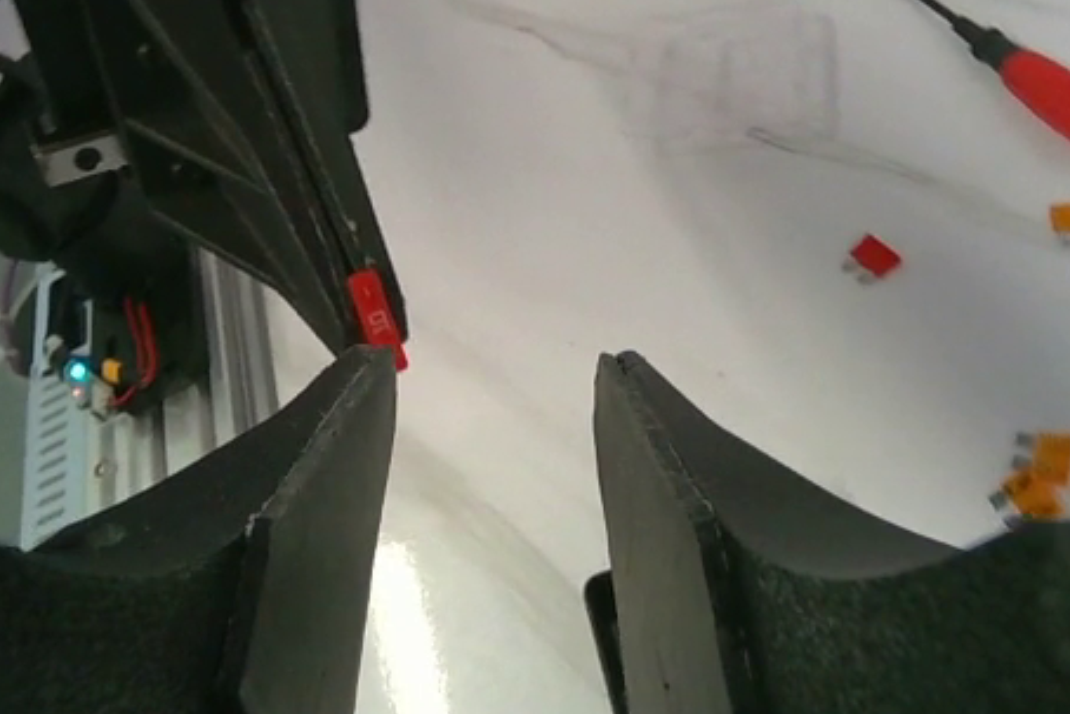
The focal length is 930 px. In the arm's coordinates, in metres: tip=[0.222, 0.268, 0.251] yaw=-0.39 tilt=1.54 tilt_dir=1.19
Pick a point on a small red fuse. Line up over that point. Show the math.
Small red fuse: at (366, 286)
Where the gripper would land: (714, 695)
Gap right in the picture ≈ -0.023 m
Gap up in the picture ≈ 0.023 m
Picture right, in the arm's axes = (cos(yaw), sin(yaw)) = (cos(-0.39), sin(-0.39)) = (0.925, -0.380)
Picture up, in the arm's axes = (-sin(yaw), cos(yaw)) = (0.380, 0.925)
Move = gap right · picture right + gap up · picture up = -0.023 · (0.925, -0.380) + 0.023 · (0.380, 0.925) = (-0.013, 0.030) m
New position = tip + move = (0.222, 0.268) + (-0.013, 0.030) = (0.209, 0.298) m
Length of the move = √((-0.013)² + 0.030²) = 0.033 m
Lined up before the move (within 0.02 m)? 0.033 ≥ 0.02, so no
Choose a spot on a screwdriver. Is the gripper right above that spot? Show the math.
Screwdriver: at (1057, 95)
Where the gripper would land: (714, 695)
Gap right in the picture ≈ 0.179 m
Gap up in the picture ≈ 0.215 m
Picture right, in the arm's axes = (cos(yaw), sin(yaw)) = (cos(-0.39), sin(-0.39)) = (0.925, -0.380)
Picture up, in the arm's axes = (-sin(yaw), cos(yaw)) = (0.380, 0.925)
Move = gap right · picture right + gap up · picture up = 0.179 · (0.925, -0.380) + 0.215 · (0.380, 0.925) = (0.247, 0.131) m
New position = tip + move = (0.222, 0.268) + (0.247, 0.131) = (0.469, 0.399) m
Length of the move = √(0.247² + 0.131²) = 0.280 m
Lined up (within 0.02 m)? 0.280 ≥ 0.02, so no
